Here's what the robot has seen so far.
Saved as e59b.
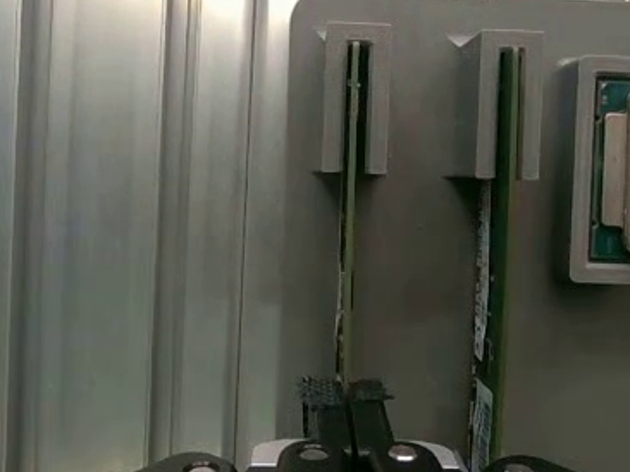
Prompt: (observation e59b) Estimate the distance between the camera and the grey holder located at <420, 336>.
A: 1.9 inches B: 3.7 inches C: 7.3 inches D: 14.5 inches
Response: C

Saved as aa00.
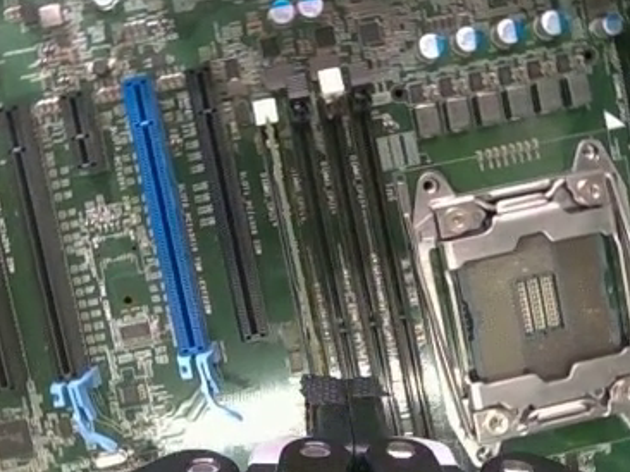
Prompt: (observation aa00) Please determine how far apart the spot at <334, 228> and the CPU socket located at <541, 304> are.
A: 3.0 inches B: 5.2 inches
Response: A

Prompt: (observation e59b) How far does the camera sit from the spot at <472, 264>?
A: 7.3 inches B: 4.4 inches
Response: A

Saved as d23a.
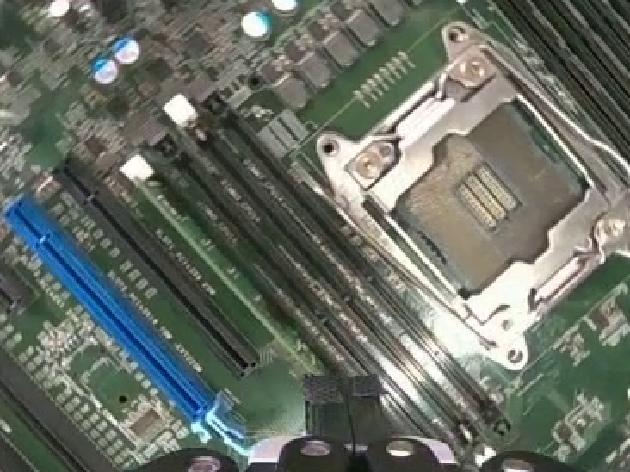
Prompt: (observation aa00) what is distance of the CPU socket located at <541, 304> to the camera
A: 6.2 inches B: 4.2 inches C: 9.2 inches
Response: C

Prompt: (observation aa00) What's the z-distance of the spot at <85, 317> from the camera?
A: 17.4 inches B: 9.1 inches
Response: B

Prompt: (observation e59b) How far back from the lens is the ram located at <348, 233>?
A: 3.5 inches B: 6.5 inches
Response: B

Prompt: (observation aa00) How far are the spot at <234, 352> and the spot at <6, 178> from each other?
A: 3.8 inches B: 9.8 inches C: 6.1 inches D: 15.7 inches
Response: A

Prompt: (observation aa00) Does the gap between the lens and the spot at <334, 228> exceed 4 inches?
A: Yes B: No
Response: A

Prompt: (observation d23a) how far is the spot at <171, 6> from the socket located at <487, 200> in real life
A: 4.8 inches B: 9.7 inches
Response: A

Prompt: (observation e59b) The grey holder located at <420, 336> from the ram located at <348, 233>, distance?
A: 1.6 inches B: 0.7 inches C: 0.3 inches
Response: A

